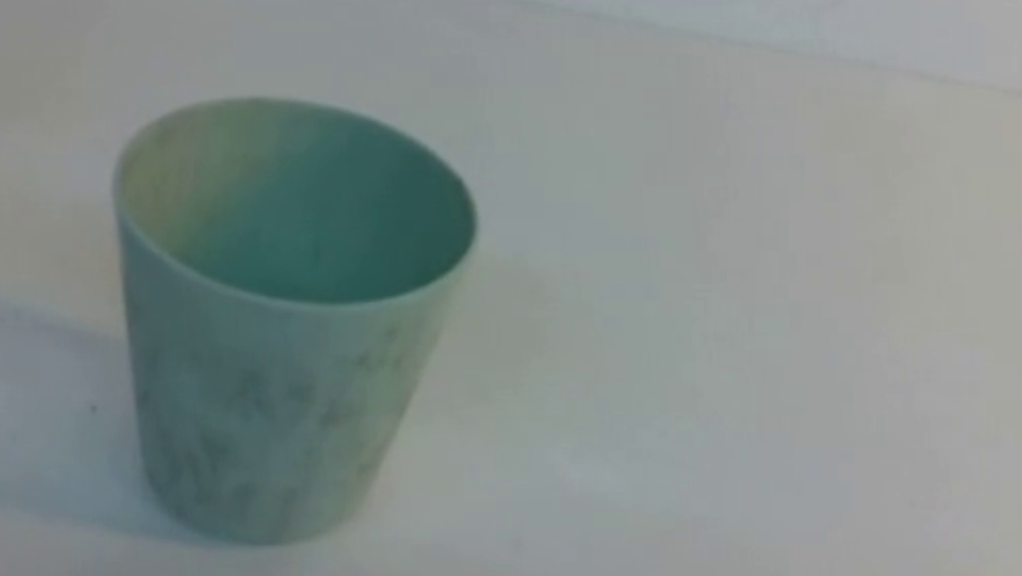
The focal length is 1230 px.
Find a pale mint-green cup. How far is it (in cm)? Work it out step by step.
Position in the image: (296, 237)
Endpoints: (294, 103), (294, 540)
Apparent size = 540 − 103 = 437 px
True size ≈ 10.2 cm
Distance = focal length × true size ÷ apparent size = 1230 × 10.2 ÷ 437 = 28.7 cm
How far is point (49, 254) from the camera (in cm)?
35.3
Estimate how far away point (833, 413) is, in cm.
37.6
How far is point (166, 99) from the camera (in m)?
0.424
